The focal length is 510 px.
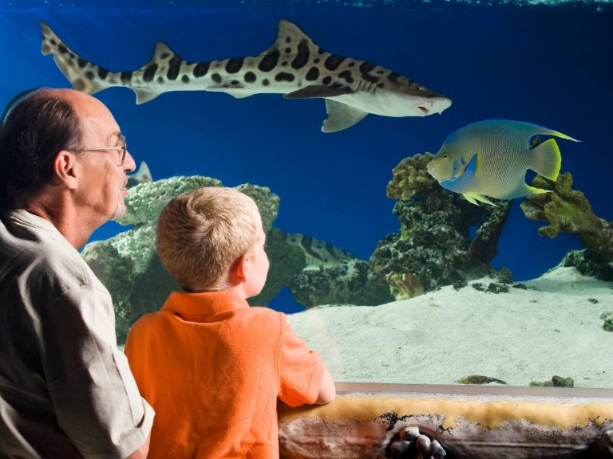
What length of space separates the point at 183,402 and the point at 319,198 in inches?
64.1

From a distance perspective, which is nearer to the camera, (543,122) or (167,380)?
(167,380)

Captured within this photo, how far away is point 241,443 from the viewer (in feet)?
4.40

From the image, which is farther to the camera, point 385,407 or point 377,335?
point 377,335

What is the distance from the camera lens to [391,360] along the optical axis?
2.54 m

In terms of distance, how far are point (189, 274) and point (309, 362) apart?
0.44 meters

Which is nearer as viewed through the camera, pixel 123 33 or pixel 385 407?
pixel 385 407

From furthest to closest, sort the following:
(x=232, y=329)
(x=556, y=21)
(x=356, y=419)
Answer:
(x=556, y=21) > (x=356, y=419) > (x=232, y=329)

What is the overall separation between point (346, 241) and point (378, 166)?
44cm

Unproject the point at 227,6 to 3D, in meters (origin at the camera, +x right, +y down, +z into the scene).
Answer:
(-0.41, -1.15, 2.69)

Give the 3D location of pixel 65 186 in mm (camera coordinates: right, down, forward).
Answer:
(-610, -111, 1349)

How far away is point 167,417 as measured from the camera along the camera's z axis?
1353 millimetres

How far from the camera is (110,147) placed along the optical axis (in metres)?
1.45

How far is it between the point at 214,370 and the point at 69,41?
7.42 ft

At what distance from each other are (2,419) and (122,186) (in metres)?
0.69

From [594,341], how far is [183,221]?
7.19ft

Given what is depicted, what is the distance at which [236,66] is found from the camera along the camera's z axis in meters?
2.69

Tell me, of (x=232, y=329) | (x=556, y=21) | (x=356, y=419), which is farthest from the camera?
(x=556, y=21)

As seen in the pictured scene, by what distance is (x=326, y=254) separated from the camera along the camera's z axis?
111 inches

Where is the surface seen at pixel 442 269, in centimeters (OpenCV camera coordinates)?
(81, 24, 301)

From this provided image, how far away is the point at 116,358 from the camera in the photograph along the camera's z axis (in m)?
1.17

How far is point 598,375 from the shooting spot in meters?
2.34

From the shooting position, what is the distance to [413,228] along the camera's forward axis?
116 inches
